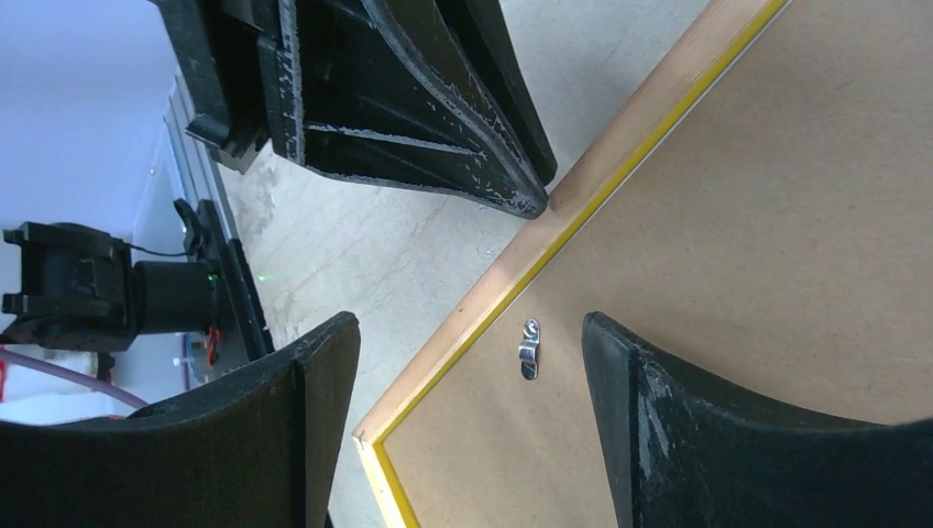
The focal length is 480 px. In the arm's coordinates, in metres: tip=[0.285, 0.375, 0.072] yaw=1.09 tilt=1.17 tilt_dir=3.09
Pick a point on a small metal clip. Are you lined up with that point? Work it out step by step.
Small metal clip: pixel (529, 343)
Where the gripper would land if lowered vertically: (557, 320)
Error right in the image ≈ -0.013 m
Error up in the image ≈ -0.010 m
Image right, in the arm's axes = (cos(yaw), sin(yaw)) = (cos(1.09), sin(1.09)) = (0.462, 0.887)
Image up, in the arm's axes = (-sin(yaw), cos(yaw)) = (-0.887, 0.462)
Move = error right * image right + error up * image up = -0.013 * (0.462, 0.887) + (-0.010) * (-0.887, 0.462) = (0.003, -0.016) m
New position = tip + move = (0.285, 0.375) + (0.003, -0.016) = (0.288, 0.359) m
Length of the move = sqrt(0.003^2 + (-0.016)^2) = 0.016 m
Lined up (within 0.02 m)? 0.016 < 0.02, so yes
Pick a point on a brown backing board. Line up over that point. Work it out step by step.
Brown backing board: pixel (753, 253)
Where the gripper would land if lowered vertically: (557, 320)
Error right in the image ≈ 0.068 m
Error up in the image ≈ 0.019 m
Image right, in the arm's axes = (cos(yaw), sin(yaw)) = (cos(1.09), sin(1.09)) = (0.462, 0.887)
Image up, in the arm's axes = (-sin(yaw), cos(yaw)) = (-0.887, 0.462)
Move = error right * image right + error up * image up = 0.068 * (0.462, 0.887) + 0.019 * (-0.887, 0.462) = (0.015, 0.069) m
New position = tip + move = (0.285, 0.375) + (0.015, 0.069) = (0.300, 0.444) m
Length of the move = sqrt(0.015^2 + 0.069^2) = 0.071 m
Lined up before moving (within 0.02 m)? 0.071 >= 0.02, so no
